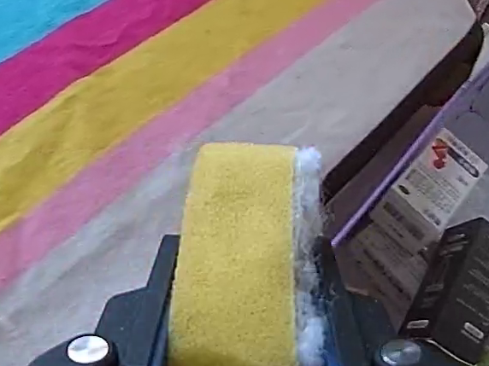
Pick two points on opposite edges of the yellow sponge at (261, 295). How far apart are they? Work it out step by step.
Real span: about 2.5 cm
Opposite edges: (172, 291), (313, 298)
Span in pixels = sqrt((313 - 172)^2 + (298 - 291)^2) = 141 px
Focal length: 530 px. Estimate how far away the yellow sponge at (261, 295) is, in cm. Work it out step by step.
Depth = focal length * real span / span in pixels = 530 * 2.5 / 141 = 9.4 cm
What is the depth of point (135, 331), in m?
0.08
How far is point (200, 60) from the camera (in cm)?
29.2
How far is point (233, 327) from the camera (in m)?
0.09
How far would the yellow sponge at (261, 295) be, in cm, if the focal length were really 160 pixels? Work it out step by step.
Depth = focal length * real span / span in pixels = 160 * 2.5 / 141 = 2.8 cm
